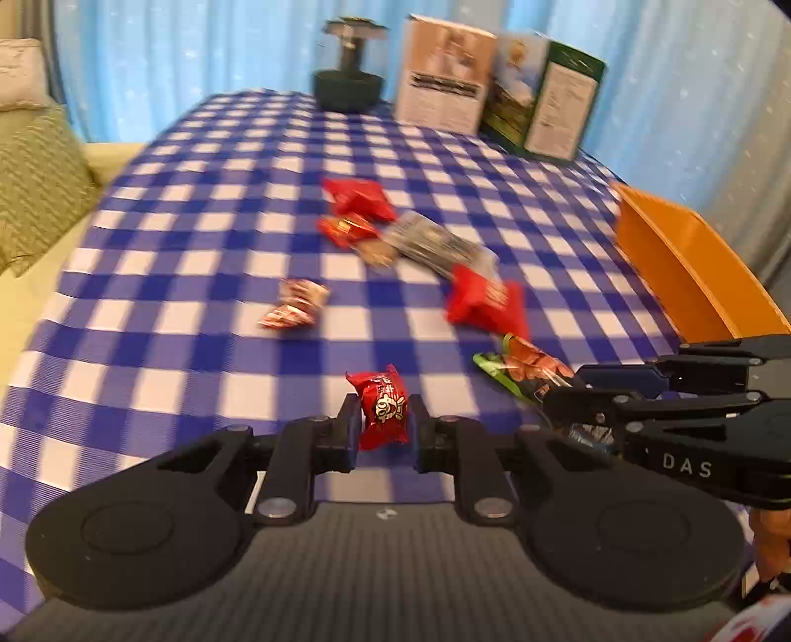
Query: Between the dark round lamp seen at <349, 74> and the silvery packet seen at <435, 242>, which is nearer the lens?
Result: the silvery packet
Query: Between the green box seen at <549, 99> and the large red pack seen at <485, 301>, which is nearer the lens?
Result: the large red pack
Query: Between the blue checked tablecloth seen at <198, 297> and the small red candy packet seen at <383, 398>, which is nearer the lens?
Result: the small red candy packet
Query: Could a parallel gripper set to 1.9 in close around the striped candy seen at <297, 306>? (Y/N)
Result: Y
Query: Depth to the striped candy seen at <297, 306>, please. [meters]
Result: approx. 0.220 m
